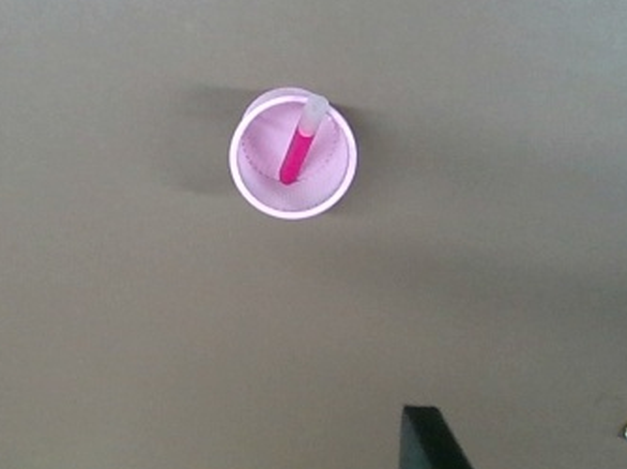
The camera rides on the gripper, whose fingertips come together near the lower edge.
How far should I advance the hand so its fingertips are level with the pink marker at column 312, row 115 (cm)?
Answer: 36.2cm.
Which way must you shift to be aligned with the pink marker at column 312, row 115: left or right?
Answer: Right.
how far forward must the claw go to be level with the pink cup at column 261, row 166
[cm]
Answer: 43.8cm.
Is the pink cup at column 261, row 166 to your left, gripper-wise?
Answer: No.
